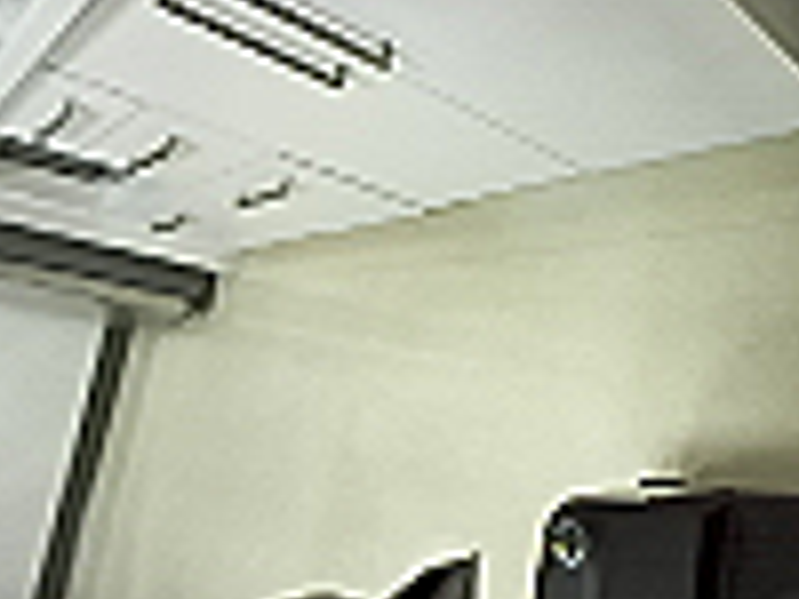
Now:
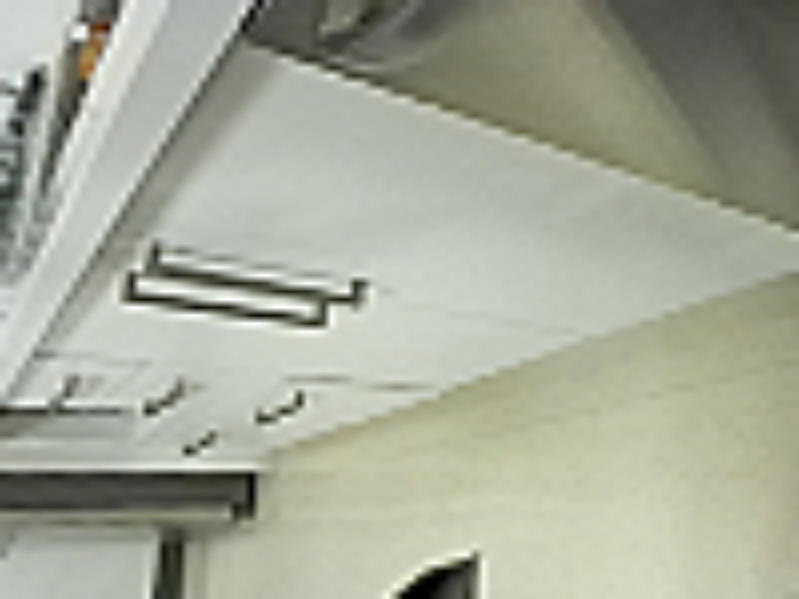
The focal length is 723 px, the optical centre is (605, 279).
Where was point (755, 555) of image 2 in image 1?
[697, 387]
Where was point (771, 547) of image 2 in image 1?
[713, 381]
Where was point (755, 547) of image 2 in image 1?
[699, 380]
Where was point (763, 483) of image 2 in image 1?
[719, 326]
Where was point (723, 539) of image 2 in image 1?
[670, 371]
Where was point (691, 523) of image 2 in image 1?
[643, 355]
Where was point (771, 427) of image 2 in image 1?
[737, 278]
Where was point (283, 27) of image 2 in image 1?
out of view
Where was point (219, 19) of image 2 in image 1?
out of view
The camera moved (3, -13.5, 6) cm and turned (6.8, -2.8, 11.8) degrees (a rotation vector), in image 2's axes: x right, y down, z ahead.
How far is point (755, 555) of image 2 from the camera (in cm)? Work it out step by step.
Same point in image 1: (697, 387)
Lens distortion: small
With the camera's turn undone = (697, 387) rotated by (-6.8, 2.8, -11.8) degrees = (765, 452)
Shift in y = 452 - 555 = -103 px
Pixels from centre = 452 - 279 = 173 px
Depth = (focal length * move down - pixels from centre * move ahead) / shift = (723 * (-13.5) - 173 * 6) / (-103) = (-9760.5 - 1038) / (-103) = -10798.5 / (-103) = 104.8 cm
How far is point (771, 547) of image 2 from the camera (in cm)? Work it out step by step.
Same point in image 1: (713, 381)
Lens distortion: small
With the camera's turn undone = (713, 381) rotated by (-6.8, 2.8, -11.8) degrees = (780, 442)
Shift in y = 442 - 547 = -105 px
Pixels from centre = 442 - 279 = 163 px
Depth = (focal length * move down - pixels from centre * move ahead) / shift = (723 * (-13.5) - 163 * 6) / (-105) = (-9760.5 - 978) / (-105) = -10738.5 / (-105) = 102.3 cm
